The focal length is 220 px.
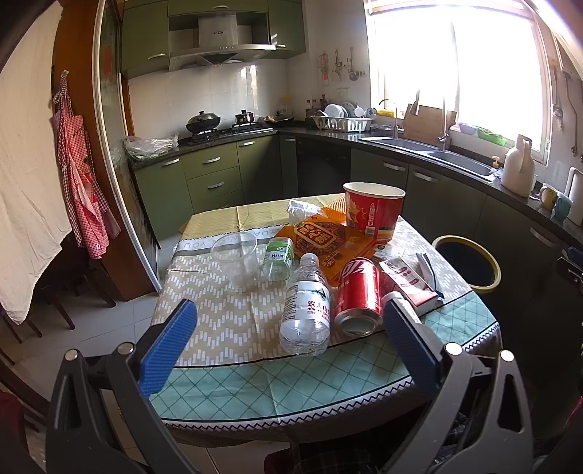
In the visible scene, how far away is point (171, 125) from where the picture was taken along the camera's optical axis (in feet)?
5.750

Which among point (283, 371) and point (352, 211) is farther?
point (352, 211)

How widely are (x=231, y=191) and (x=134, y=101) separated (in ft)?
4.518

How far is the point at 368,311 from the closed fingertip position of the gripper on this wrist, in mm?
167

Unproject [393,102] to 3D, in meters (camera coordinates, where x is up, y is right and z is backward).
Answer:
(1.031, 0.783, -1.329)

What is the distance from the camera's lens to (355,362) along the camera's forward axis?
0.253 m

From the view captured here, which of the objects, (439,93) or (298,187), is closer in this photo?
(439,93)

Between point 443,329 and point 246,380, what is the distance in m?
0.298

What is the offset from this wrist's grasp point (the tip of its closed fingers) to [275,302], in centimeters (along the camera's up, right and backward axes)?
(-6.8, -2.2, -22.4)

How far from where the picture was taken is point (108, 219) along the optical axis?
3.164 ft

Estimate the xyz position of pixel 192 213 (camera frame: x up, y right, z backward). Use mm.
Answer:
(223, -836, -1794)

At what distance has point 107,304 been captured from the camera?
1.214 metres

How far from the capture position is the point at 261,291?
37.6 cm

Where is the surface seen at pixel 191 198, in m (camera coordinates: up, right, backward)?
(0.345, -0.820, -1.730)

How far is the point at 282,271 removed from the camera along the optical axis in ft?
1.258

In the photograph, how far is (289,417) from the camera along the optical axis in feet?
0.648

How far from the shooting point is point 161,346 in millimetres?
73

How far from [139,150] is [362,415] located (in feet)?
6.124

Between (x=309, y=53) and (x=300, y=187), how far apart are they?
1.467 m

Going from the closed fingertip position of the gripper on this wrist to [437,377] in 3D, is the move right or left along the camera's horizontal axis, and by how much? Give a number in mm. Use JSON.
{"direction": "right", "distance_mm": 53}

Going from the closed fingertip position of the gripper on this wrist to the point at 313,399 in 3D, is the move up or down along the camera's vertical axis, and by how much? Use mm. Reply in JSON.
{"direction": "down", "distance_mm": 155}

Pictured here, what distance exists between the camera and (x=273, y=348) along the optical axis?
11.20 inches

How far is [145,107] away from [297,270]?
2237 millimetres

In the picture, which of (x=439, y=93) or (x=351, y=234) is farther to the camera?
(x=439, y=93)

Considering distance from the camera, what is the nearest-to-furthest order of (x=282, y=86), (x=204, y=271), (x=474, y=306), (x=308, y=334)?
(x=308, y=334), (x=474, y=306), (x=204, y=271), (x=282, y=86)

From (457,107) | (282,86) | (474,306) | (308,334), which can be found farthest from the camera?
(282,86)

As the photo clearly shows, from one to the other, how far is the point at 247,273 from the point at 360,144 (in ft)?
3.423
